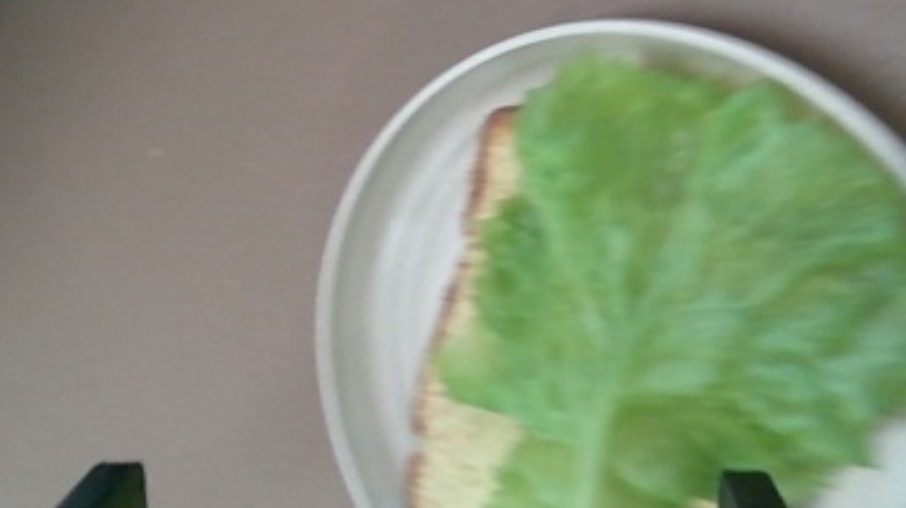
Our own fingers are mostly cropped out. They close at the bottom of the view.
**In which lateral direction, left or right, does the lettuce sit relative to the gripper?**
With the gripper as reference, the lettuce sits to the right.

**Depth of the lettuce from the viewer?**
The distance from the camera to the lettuce is 9 inches.

